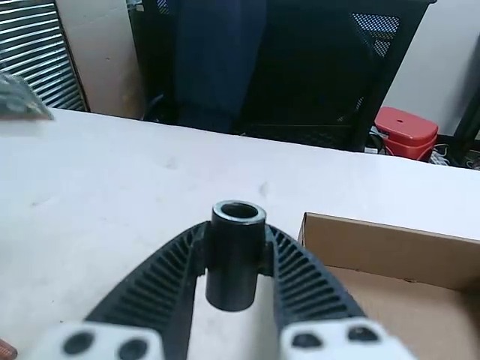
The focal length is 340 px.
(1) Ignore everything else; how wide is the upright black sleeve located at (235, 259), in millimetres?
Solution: About 22 mm
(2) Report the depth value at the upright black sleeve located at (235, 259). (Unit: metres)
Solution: About 0.119 m
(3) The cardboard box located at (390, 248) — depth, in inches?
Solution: About 10.6 in
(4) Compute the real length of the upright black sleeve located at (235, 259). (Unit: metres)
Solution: About 0.042 m
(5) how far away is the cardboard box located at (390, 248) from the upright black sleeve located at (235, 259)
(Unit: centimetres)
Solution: About 19.3 cm
